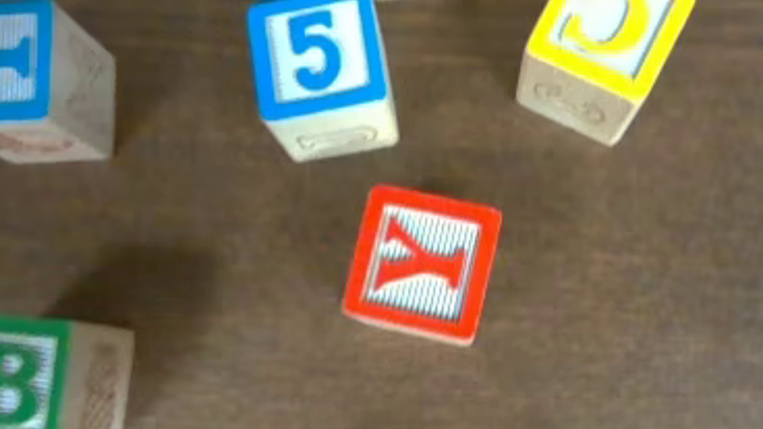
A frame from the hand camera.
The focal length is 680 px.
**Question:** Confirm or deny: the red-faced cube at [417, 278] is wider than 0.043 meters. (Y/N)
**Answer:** N

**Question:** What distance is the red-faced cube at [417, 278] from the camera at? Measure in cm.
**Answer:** Looks like 15.0 centimeters.

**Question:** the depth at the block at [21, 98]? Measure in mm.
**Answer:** It's about 161 millimeters away.

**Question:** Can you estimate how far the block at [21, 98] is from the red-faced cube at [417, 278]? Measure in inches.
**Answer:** My estimate is 4.2 inches.

